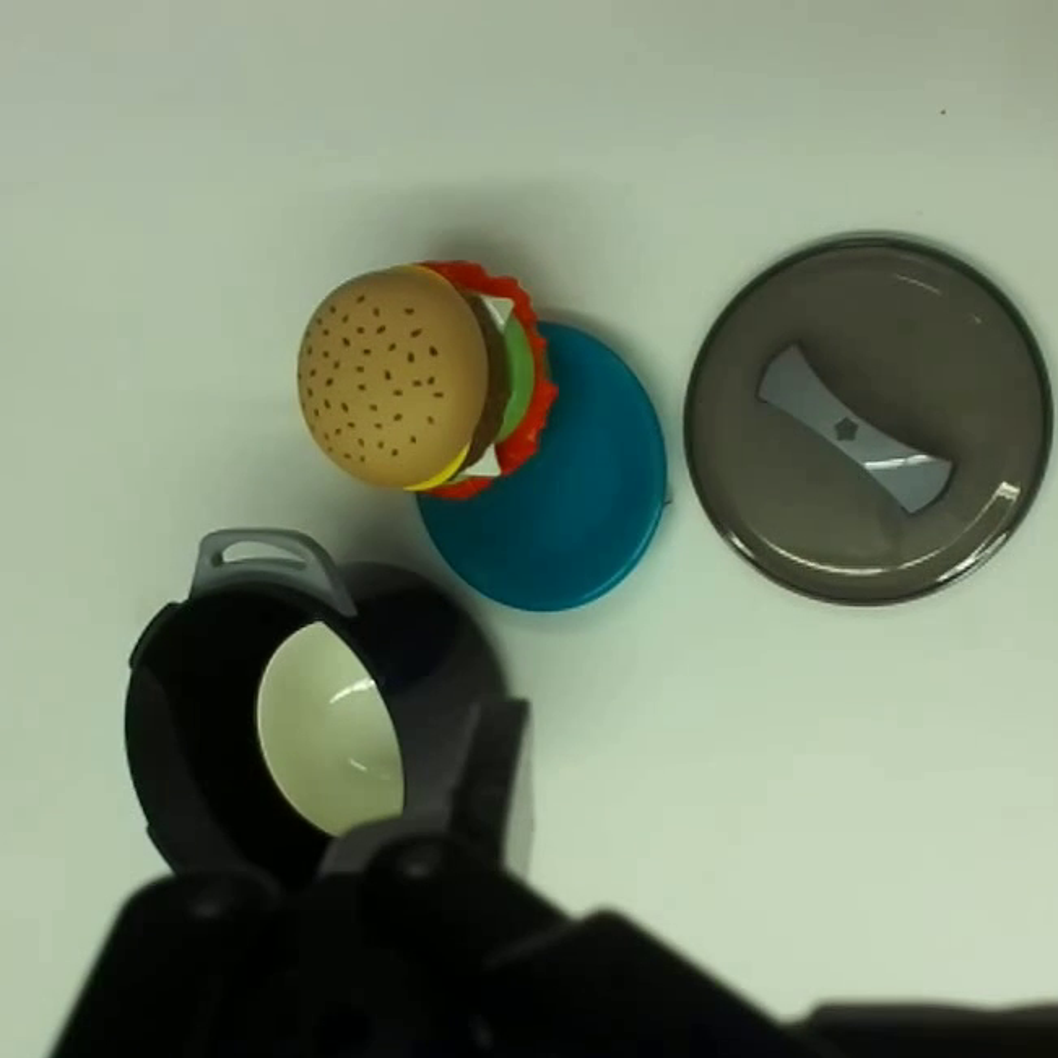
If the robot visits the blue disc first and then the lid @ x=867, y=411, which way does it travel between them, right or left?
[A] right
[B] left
A
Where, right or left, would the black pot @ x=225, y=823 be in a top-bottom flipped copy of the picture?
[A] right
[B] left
B
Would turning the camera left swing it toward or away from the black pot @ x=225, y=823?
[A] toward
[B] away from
A
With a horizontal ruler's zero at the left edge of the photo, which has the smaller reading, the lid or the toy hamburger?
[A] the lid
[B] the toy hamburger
B
